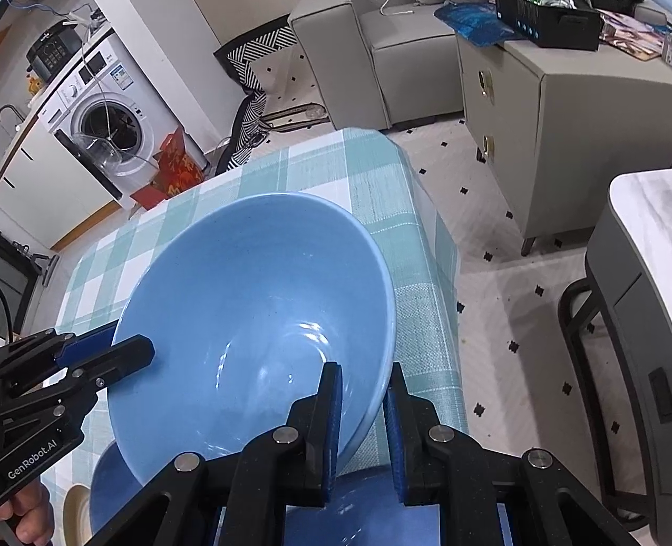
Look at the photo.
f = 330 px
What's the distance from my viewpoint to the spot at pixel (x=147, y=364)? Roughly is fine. About 0.16 metres.
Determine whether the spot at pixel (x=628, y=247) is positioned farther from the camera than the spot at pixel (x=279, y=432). Yes.
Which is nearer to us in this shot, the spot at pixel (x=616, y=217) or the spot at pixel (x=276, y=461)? The spot at pixel (x=276, y=461).
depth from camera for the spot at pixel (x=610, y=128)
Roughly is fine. About 0.32 metres.
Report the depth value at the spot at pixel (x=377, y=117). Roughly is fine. About 1.00 metres.
